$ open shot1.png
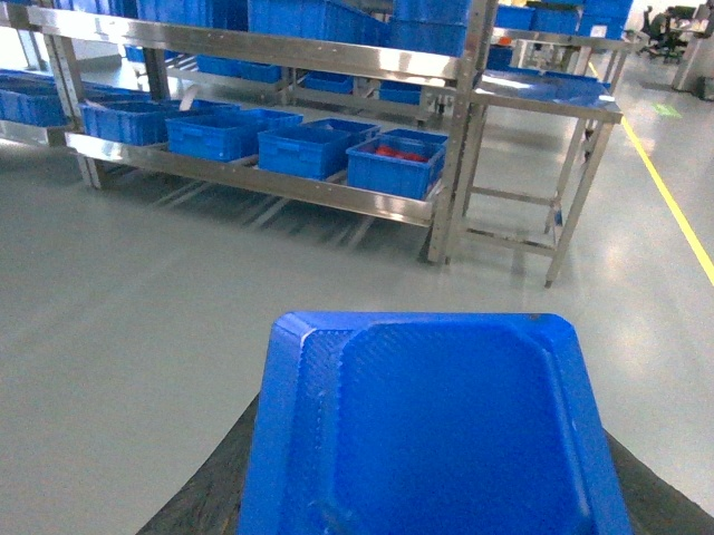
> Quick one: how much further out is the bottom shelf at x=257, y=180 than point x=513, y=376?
about 194.3 cm
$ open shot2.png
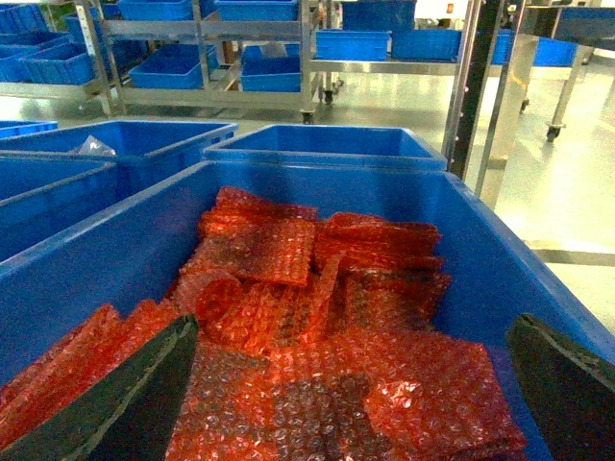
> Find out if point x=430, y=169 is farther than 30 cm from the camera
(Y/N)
Y
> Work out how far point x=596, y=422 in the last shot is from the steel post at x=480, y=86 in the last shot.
about 75.0 cm
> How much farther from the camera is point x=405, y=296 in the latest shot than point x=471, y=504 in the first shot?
37.0 cm
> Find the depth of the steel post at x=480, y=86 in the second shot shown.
about 70.5 cm
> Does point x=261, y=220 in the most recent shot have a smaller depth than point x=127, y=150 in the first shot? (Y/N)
Y
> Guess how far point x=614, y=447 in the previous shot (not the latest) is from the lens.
about 6.7 cm
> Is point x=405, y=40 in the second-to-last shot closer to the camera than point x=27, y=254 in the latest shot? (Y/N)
N
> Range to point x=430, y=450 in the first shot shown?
about 6.3 cm
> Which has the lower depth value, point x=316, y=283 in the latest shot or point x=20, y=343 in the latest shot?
point x=20, y=343 in the latest shot
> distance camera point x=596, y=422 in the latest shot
about 7.4 cm
